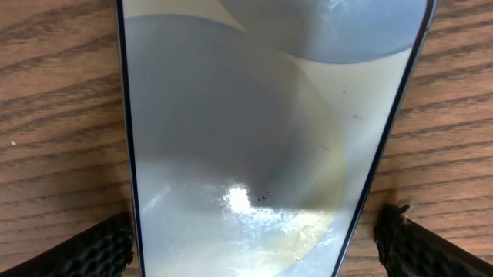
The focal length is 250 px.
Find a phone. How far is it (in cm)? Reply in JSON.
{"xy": [266, 81], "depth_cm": 6.8}
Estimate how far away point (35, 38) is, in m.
0.069
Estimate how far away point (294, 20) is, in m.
0.062
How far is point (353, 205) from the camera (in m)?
0.087
